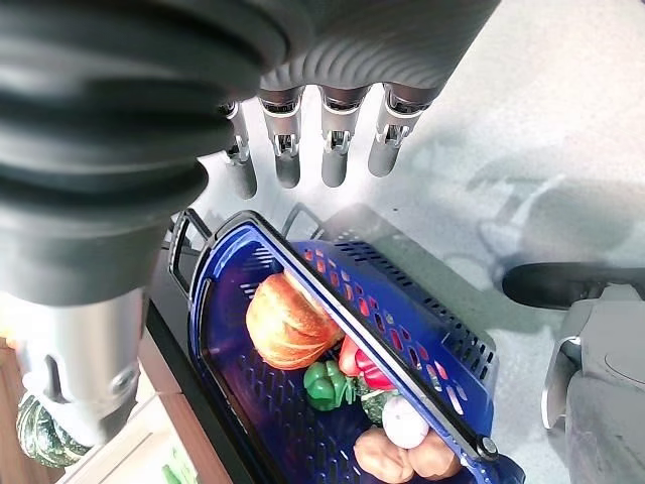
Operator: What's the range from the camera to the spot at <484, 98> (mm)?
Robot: roughly 567 mm
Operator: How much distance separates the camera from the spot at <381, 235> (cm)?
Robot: roughly 70.9 cm
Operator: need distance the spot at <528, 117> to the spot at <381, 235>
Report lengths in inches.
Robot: roughly 12.7 in
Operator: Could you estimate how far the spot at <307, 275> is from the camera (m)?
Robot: roughly 0.366 m
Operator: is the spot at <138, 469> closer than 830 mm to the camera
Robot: yes
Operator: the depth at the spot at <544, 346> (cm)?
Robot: roughly 54.6 cm
